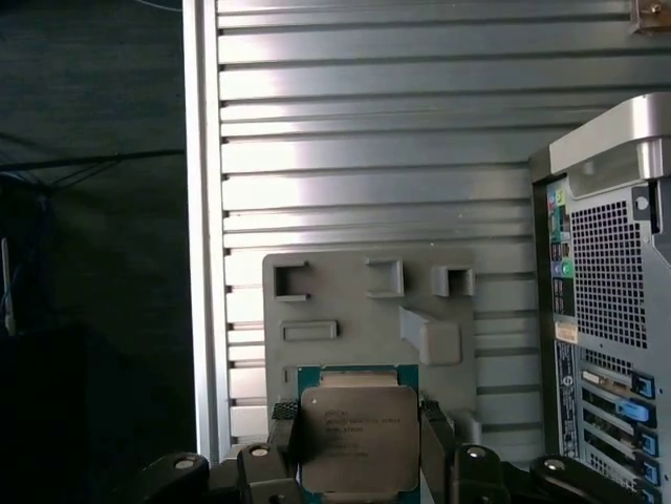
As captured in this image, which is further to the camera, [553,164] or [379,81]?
[379,81]

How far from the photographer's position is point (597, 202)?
0.347 meters

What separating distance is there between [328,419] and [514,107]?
420mm

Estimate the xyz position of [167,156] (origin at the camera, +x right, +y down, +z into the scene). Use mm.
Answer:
(-519, -310, 1294)

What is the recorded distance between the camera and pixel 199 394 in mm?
437

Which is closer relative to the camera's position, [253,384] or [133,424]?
[253,384]

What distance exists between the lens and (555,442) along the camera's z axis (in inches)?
16.67

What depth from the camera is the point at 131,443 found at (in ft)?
4.158

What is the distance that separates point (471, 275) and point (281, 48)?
0.313 m

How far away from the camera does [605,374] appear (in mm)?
361

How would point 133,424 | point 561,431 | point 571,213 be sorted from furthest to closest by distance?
point 133,424 > point 561,431 > point 571,213

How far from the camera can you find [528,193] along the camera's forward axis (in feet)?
1.459

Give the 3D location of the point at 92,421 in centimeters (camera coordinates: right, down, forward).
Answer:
(-73.8, 50.6, 126.3)

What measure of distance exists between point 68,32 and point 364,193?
139.7cm

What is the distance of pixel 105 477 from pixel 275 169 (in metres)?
1.294

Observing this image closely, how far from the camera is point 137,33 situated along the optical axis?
1.313m

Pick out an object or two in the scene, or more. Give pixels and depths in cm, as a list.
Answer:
- grey fixture plate (347, 306): 43.4 cm
- computer case (608, 293): 33.9 cm
- cpu (359, 433): 14.9 cm

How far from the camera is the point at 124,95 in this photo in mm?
1306
